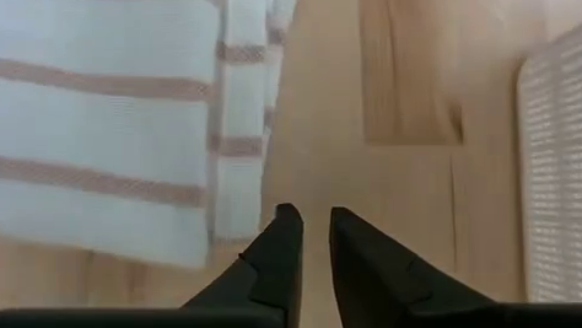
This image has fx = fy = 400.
Pixel column 205, row 57 sits 0.148 m from the camera.
Pixel column 241, row 183 sits 0.153 m from the camera.
In this image, the depth of pixel column 384, row 225 is roughly 0.167 m.
The camera's distance to pixel column 340, row 114 comes out to 0.166 m.
Pixel column 505, row 17 sits 0.184 m from the camera.
As far as I can tell, pixel column 319, row 299 is 0.160 m from the camera.
Seen from the camera, pixel column 34, row 264 lies at a depth of 0.140 m.
